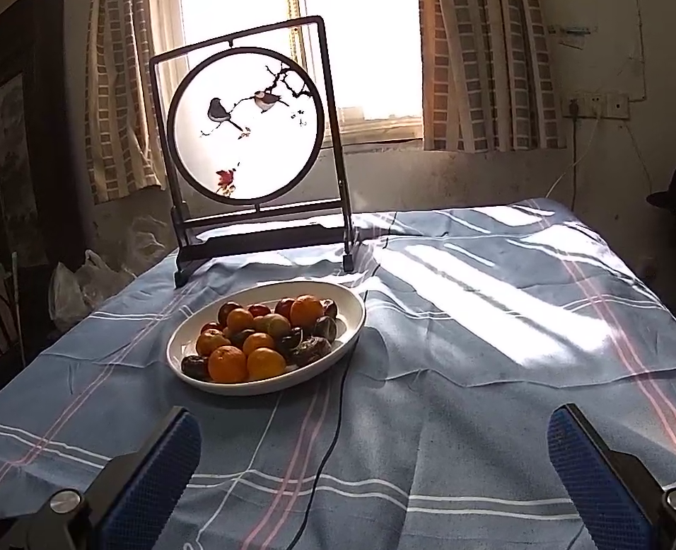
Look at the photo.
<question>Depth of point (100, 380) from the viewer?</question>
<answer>~53 centimeters.</answer>
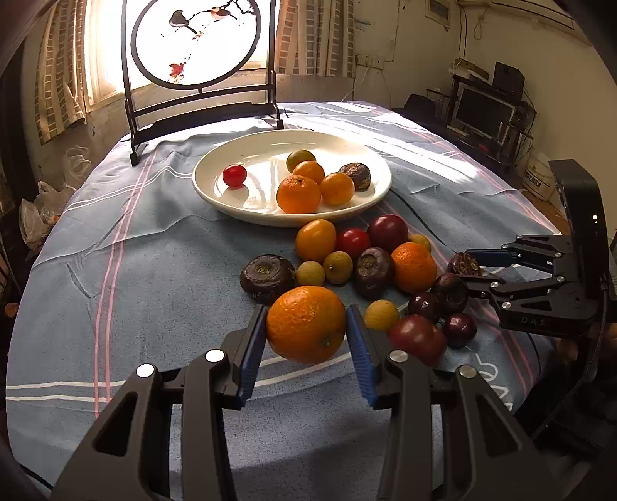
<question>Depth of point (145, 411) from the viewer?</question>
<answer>~5 centimeters.</answer>
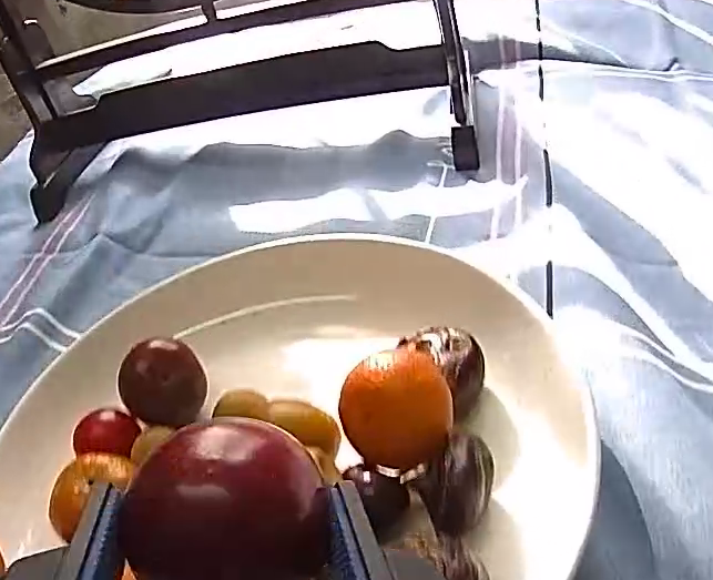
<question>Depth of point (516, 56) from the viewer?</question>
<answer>~55 centimeters.</answer>
